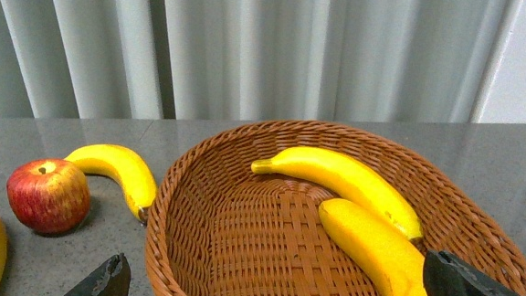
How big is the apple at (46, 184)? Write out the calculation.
Physical size ≈ 7.5 cm
Endpoints: (42, 159), (55, 233)
Size in the image = √((55 - 42)² + (233 - 159)²) = 75 px
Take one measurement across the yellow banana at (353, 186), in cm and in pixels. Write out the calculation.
Physical size ≈ 16.0 cm
Endpoints: (276, 153), (416, 213)
Size in the image = √((416 - 276)² + (213 - 153)²) = 152 px
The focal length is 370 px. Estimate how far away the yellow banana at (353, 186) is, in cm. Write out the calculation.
Distance = focal length × physical size / size in the image = 370 × 16.0 / 152 = 38.9 cm
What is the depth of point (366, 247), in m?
0.285
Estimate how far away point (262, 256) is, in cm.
31.8
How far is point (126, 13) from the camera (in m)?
0.569
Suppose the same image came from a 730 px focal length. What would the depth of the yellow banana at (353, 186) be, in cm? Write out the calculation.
Distance = focal length × physical size / size in the image = 730 × 16.0 / 152 = 76.8 cm
